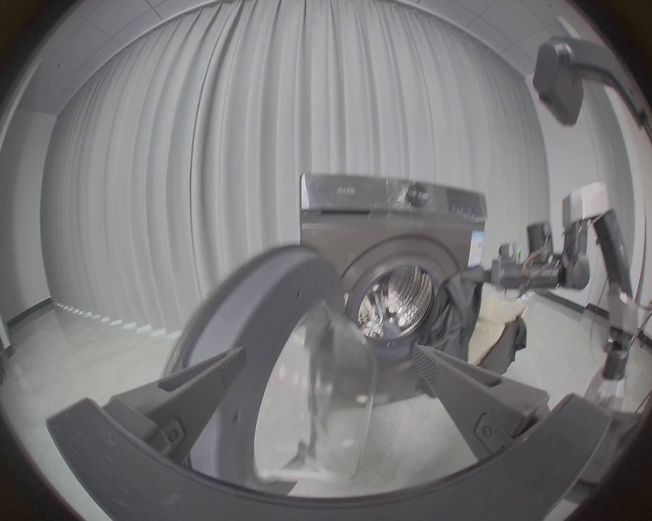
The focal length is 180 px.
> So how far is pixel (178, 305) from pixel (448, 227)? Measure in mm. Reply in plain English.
1434 mm
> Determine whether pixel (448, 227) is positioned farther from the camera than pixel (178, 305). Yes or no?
No.
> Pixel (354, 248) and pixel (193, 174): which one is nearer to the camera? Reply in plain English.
That's pixel (354, 248).
